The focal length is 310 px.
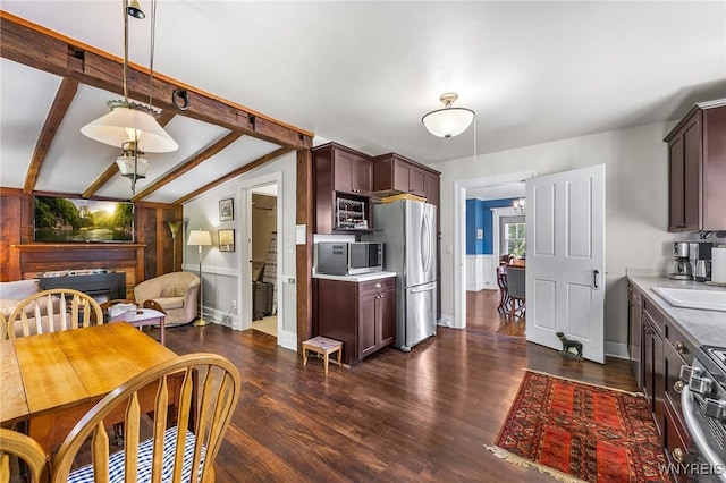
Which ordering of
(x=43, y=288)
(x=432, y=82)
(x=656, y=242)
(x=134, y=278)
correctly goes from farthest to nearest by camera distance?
(x=134, y=278), (x=43, y=288), (x=656, y=242), (x=432, y=82)

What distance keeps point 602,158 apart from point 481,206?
488 cm

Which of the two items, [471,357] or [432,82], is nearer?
[432,82]

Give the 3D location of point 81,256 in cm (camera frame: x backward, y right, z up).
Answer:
(-509, -462, -25)

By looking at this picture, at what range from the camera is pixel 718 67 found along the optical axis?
218cm

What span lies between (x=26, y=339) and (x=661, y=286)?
4.34m

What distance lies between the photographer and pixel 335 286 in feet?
11.2

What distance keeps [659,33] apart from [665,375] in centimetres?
199

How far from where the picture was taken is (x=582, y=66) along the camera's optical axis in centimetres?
218

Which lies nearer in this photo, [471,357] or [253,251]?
[471,357]

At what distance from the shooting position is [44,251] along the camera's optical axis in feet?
15.5

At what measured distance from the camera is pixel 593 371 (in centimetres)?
302

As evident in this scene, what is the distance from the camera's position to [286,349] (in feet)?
12.4

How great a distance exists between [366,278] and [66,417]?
2470 millimetres

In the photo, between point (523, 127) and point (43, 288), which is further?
point (43, 288)

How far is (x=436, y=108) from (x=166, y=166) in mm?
3732

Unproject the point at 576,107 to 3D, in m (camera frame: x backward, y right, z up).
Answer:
(-2.85, 1.96, 1.23)

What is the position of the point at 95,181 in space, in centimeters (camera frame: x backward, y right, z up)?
(-452, -388, 87)

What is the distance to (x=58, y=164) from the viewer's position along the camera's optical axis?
3.92 m

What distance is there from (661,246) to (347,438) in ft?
11.9

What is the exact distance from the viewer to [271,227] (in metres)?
6.47

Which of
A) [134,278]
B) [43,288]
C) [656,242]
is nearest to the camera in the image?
[656,242]

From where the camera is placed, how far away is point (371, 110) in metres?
2.88
